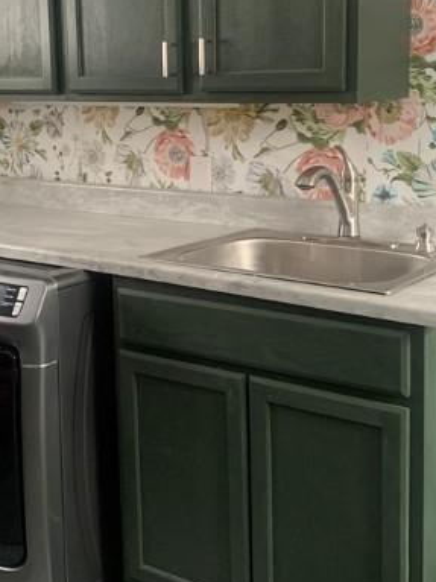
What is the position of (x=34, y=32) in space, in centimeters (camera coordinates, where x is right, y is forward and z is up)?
(-54, 252, 75)

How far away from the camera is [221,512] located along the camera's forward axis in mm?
2060

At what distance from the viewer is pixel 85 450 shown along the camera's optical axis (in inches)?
86.1

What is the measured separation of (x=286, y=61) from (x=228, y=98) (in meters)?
0.19

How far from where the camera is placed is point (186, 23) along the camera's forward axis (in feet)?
7.28

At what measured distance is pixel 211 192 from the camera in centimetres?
265

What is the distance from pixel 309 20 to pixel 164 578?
1.35 meters

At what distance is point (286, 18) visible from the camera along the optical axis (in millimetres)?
2053

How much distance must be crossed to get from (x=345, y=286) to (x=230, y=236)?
2.09ft

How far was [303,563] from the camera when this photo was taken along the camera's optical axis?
196cm

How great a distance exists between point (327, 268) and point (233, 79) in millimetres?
552

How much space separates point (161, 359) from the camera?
2.07 metres

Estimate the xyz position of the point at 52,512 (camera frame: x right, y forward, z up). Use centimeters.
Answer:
(-39, 212, -51)

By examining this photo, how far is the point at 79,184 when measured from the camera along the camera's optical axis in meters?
2.93

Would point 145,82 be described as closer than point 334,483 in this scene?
No

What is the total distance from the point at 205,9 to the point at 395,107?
55 cm

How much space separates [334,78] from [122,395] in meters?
0.89

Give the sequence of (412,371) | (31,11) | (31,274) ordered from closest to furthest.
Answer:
1. (412,371)
2. (31,274)
3. (31,11)

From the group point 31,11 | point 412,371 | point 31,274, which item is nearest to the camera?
point 412,371

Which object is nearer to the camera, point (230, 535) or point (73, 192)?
point (230, 535)

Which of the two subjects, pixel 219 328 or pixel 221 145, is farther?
pixel 221 145

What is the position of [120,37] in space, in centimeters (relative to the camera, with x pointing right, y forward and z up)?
(-26, 234, 68)

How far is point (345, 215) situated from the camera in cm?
230
